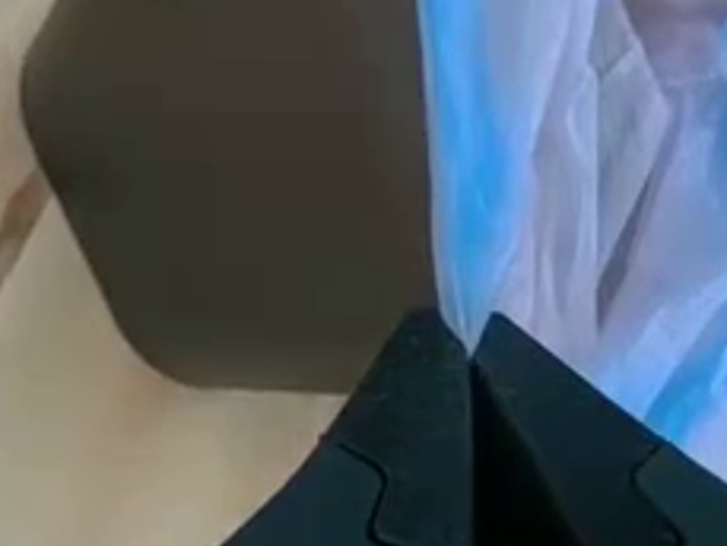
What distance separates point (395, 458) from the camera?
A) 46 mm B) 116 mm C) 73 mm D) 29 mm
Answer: C
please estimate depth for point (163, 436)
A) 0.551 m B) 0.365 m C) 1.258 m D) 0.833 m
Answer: B
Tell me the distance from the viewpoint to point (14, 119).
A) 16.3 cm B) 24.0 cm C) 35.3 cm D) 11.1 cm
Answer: C
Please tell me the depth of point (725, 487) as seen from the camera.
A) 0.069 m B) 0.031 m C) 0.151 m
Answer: A
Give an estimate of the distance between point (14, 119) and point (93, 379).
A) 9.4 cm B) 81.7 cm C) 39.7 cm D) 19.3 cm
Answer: A
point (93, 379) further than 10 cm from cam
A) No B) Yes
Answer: B
